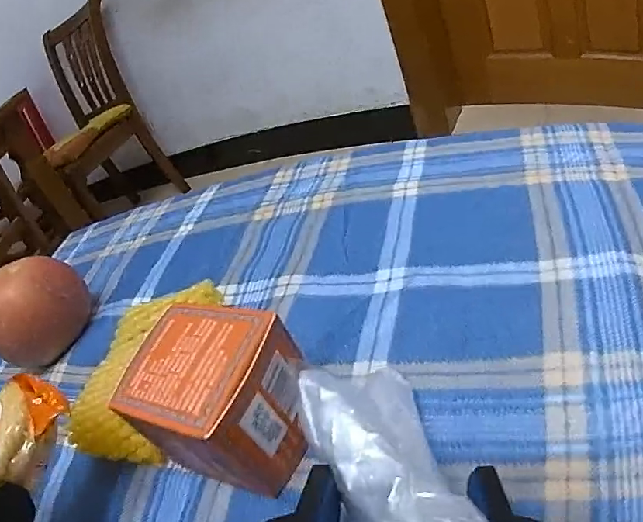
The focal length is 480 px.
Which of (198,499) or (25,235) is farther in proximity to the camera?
(25,235)

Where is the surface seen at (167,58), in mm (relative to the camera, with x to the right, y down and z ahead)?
(-582, -765, 1596)

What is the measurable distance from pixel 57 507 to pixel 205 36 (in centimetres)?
162.1

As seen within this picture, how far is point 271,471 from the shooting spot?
0.136 meters

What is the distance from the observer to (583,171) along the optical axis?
20.5cm

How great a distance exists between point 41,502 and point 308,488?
6.59 inches

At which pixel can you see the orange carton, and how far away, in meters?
(214, 388), 0.126 meters

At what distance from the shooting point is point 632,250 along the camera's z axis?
0.157 meters

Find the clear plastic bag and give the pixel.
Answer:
(400, 492)

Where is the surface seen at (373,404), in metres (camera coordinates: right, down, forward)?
(0.014, 0.038, 0.122)

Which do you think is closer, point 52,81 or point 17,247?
point 17,247

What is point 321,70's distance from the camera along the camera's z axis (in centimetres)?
147.0

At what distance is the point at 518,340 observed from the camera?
0.486 feet

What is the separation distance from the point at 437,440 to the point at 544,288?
0.071 meters

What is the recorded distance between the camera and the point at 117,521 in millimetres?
156

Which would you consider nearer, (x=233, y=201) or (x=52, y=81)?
(x=233, y=201)

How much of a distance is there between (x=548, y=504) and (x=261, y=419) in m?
0.085

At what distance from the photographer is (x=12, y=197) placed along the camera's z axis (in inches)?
34.95

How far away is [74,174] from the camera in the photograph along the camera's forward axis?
1.396 m
